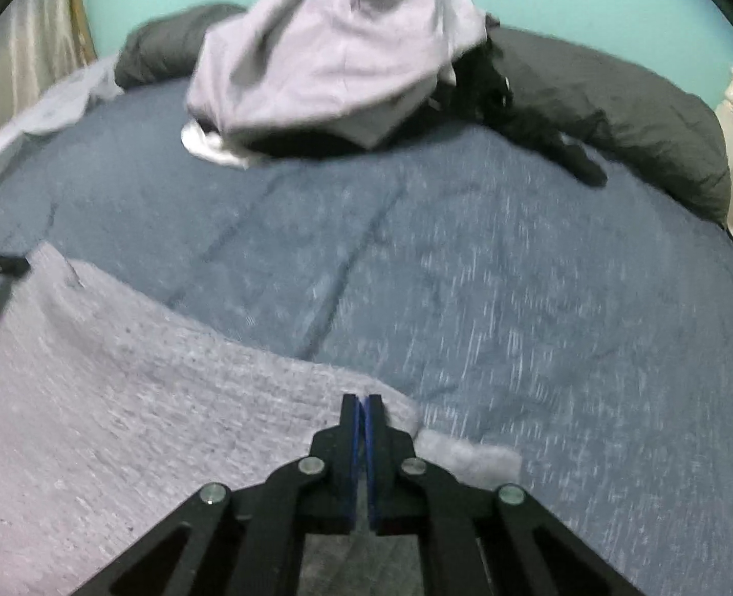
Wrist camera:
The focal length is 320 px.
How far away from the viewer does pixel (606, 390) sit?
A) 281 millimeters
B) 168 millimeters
B
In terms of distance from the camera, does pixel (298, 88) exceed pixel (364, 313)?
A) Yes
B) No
A
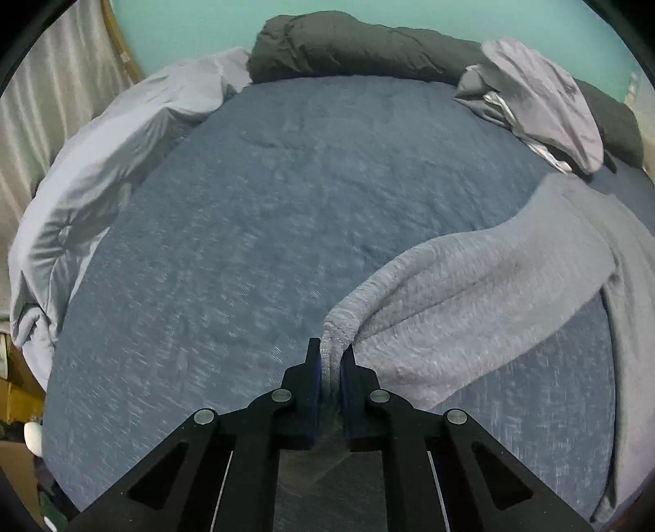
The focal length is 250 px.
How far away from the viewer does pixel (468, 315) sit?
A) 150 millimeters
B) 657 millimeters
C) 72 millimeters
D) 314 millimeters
A
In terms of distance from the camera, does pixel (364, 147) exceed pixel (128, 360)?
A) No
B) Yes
B
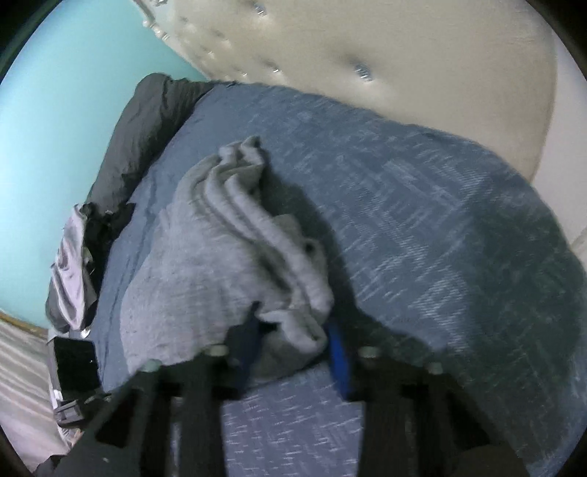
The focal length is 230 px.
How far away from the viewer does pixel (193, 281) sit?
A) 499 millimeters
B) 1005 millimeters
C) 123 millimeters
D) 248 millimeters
C
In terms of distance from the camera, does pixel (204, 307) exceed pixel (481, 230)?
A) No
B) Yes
B
